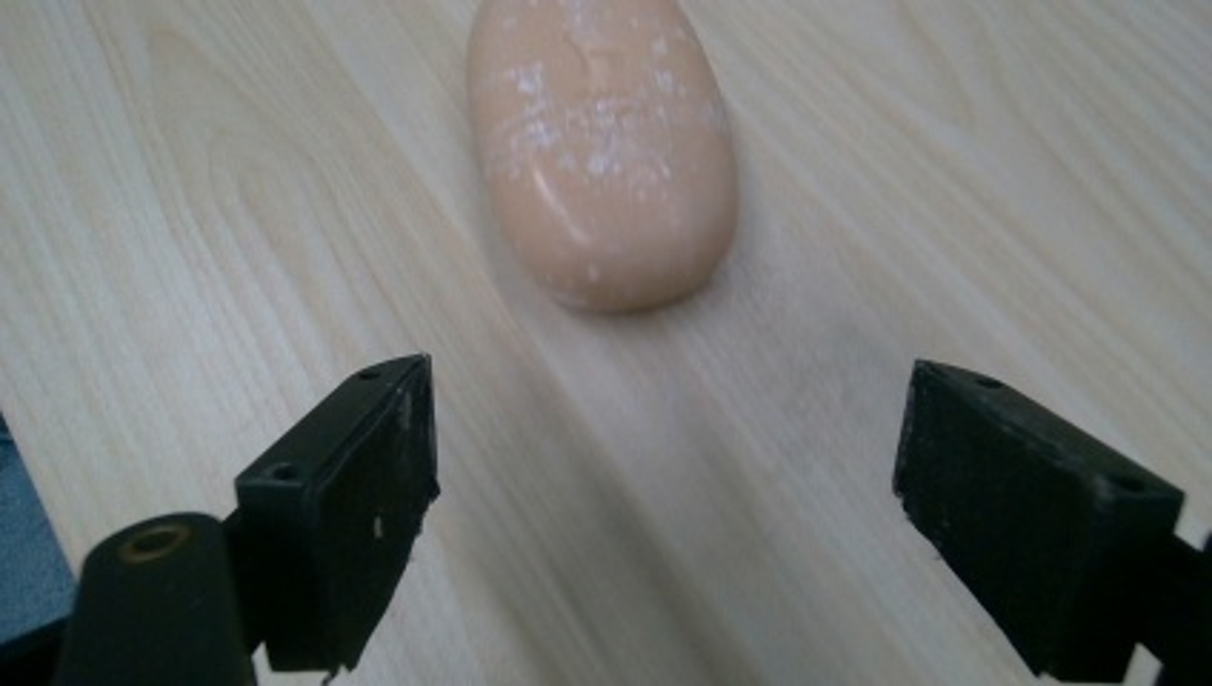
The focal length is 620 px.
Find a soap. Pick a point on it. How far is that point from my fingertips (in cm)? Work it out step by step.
Where the fingertips would meet: at (654, 378), depth: about 11.2 cm
Soap: at (604, 141), depth: about 13.1 cm
Forward = object depth - fingertip depth = 13.1 - 11.2 = 1.9 cm
Right of the fingertips: about -0.9 cm
Down from the fingertips: about -4.9 cm
Straight-line distance = sqrt(forward^2 + right^2 + down^2) = sqrt(1.9^2 + (-0.9)^2 + (-4.9)^2) = 5.3 cm
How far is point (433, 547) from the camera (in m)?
0.133
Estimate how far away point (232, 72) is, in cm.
16.4
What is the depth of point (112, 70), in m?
0.163
